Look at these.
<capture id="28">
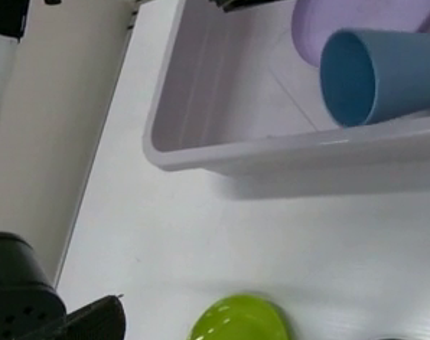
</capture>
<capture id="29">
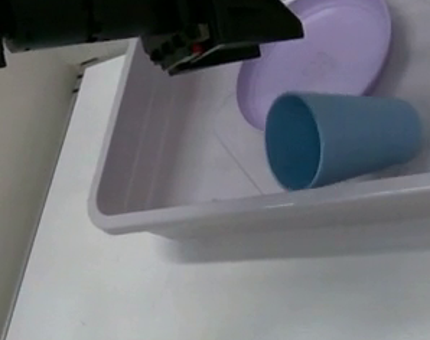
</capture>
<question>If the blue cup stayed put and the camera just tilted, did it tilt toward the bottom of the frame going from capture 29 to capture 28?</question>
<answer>yes</answer>
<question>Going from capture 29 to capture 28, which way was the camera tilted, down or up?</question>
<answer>down</answer>
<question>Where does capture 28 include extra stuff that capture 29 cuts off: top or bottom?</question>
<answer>bottom</answer>
